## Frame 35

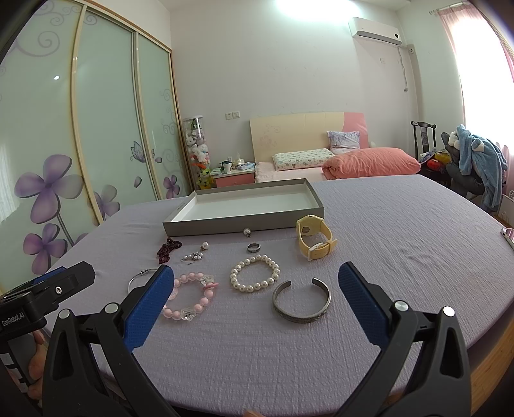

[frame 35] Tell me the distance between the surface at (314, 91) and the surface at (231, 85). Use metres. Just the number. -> 1.03
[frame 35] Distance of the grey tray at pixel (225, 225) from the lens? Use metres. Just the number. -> 0.37
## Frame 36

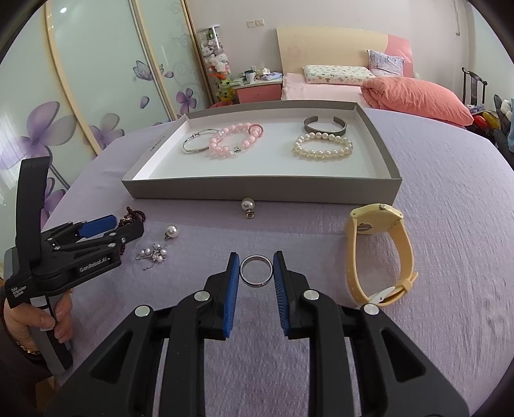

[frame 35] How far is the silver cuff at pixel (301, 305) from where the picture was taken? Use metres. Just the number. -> 0.20
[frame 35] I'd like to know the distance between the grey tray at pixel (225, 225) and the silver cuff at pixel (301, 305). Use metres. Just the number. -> 0.22
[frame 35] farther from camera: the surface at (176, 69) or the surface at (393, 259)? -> surface at (176, 69)
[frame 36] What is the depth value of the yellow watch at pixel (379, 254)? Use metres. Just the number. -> 0.14
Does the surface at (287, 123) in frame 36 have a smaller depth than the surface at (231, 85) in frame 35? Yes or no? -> yes
